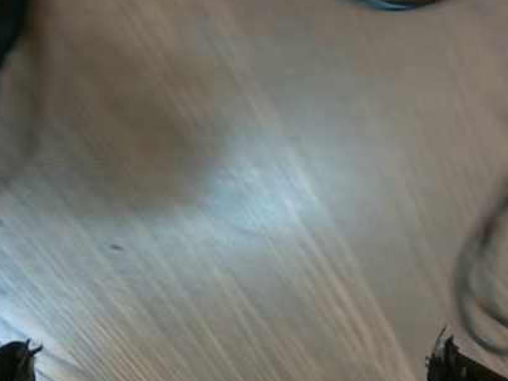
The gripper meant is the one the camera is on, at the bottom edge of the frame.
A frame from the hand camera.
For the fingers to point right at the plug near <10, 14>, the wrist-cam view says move up.
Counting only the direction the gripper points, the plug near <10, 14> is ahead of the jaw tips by 11.8 centimetres.
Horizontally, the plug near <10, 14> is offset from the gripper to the left.
